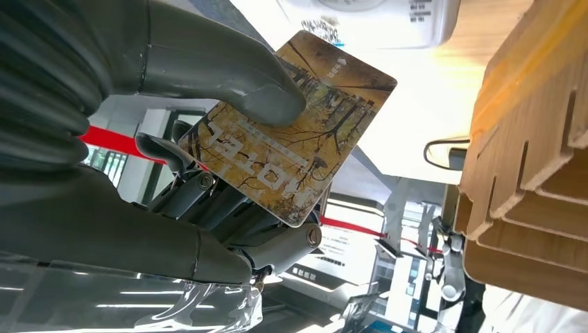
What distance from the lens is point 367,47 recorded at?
0.169 metres

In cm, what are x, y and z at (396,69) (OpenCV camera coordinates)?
(8.3, -8.1, 24.0)

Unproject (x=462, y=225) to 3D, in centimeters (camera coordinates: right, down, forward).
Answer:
(10.4, 3.4, 18.2)

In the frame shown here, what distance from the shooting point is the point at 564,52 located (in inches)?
4.26

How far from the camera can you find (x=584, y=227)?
0.118 meters

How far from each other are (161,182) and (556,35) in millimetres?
3555

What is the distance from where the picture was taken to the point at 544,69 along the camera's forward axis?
0.120m

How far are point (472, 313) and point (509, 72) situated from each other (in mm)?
1981

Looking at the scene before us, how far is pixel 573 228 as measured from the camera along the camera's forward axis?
0.119 meters

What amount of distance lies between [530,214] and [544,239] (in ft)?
0.118

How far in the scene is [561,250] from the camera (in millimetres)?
143

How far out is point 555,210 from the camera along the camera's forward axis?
12.0 centimetres

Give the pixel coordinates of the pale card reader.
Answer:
[367,14]

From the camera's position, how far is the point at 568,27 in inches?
4.40
